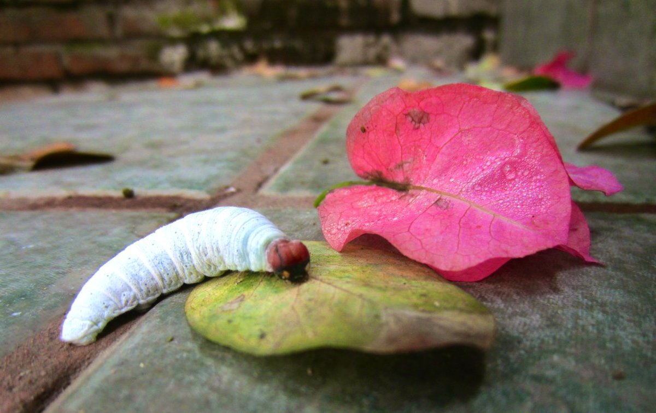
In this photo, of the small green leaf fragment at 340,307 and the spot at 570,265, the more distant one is the spot at 570,265.
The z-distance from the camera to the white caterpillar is 95 mm.
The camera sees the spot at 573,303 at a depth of 87 mm.
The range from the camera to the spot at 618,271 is 95 mm.
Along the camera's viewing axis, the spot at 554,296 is 89 mm out.
